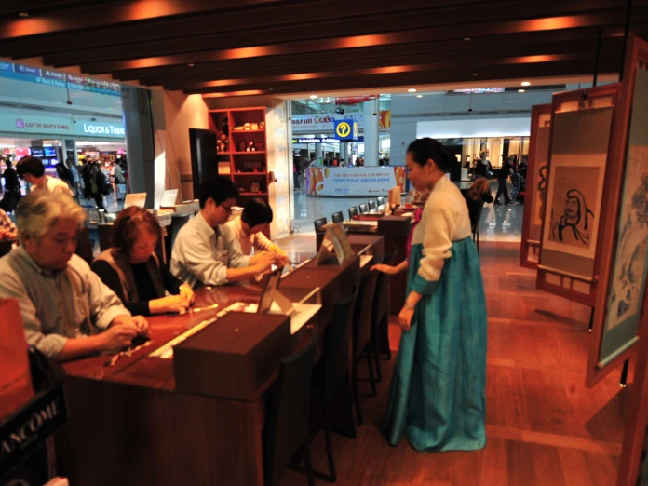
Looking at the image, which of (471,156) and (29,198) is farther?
(471,156)

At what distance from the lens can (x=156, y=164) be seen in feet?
22.7

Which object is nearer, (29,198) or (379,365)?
(29,198)

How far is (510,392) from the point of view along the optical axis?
321cm

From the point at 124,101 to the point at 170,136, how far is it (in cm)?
101

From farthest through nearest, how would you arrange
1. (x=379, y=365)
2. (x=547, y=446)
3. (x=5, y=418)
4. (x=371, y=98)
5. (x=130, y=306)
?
(x=371, y=98) → (x=379, y=365) → (x=547, y=446) → (x=130, y=306) → (x=5, y=418)

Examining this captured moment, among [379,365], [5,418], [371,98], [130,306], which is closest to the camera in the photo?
[5,418]

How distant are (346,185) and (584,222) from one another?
12186mm

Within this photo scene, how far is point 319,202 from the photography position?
14387 mm

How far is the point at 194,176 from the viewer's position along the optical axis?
746cm

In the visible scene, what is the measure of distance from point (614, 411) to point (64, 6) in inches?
195

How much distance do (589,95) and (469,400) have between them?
215 centimetres

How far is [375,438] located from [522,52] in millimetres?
4594

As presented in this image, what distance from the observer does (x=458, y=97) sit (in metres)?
16.6

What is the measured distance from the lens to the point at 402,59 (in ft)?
18.0

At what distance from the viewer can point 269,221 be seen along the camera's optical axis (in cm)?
312

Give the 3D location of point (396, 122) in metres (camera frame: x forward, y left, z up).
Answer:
(17.97, -2.83, 4.75)

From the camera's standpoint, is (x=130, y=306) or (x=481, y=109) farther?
(x=481, y=109)

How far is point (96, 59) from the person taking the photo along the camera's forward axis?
5.11 metres

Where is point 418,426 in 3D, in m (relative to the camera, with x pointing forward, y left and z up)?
(2.58, -0.53, -1.04)

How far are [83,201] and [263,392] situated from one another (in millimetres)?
14246

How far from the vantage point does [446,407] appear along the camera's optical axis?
2437mm

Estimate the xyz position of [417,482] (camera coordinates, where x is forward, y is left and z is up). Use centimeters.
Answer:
(231, -47, -121)
